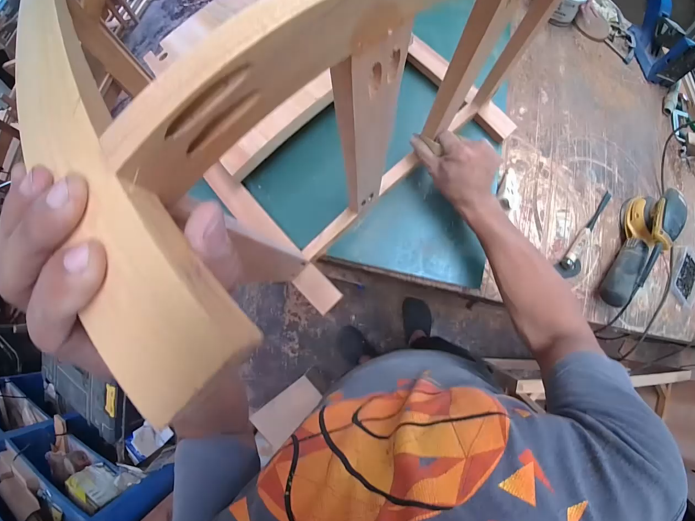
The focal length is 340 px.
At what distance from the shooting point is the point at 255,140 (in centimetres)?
44.6

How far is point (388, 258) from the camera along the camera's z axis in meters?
0.519

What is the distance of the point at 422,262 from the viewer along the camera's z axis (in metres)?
0.515

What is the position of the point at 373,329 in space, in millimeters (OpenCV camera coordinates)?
(100, 276, 1327)

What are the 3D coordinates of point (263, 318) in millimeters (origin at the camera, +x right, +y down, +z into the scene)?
(-367, 250, 1420)

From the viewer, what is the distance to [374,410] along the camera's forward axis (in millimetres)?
338

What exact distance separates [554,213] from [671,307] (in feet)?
1.313

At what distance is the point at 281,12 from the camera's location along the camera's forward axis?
0.086 metres

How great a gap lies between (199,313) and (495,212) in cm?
147.0

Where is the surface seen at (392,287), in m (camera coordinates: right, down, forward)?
(0.175, 0.106, 1.318)

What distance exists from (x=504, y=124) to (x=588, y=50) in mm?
478

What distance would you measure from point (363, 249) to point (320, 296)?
3.93 inches

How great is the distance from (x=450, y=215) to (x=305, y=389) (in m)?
0.903

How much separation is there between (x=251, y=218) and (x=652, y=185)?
86.0 cm

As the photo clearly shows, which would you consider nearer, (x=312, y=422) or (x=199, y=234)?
(x=199, y=234)

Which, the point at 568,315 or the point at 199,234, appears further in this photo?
the point at 568,315

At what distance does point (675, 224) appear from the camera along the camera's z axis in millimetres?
395

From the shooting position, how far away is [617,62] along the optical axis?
57.9 centimetres

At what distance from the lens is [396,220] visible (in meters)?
0.524

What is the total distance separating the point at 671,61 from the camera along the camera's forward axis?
44.3 centimetres
